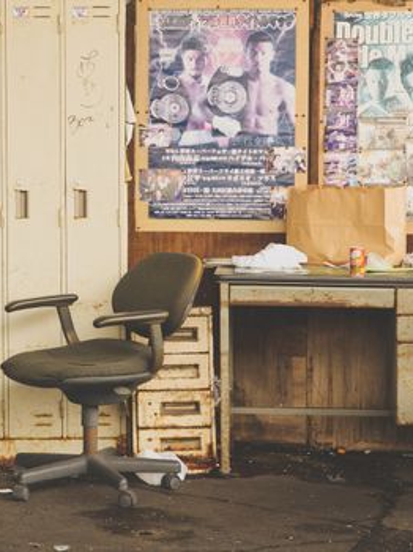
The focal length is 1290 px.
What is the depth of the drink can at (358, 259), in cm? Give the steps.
Opposite edges: (358, 246), (357, 276)
Actual size: about 13.8 cm
Size in pixels = sqrt((358 - 357)^2 + (276 - 246)^2) = 30 px
Depth = focal length * actual size / size in pixels = 1290 * 13.8 / 30 = 593.4 cm
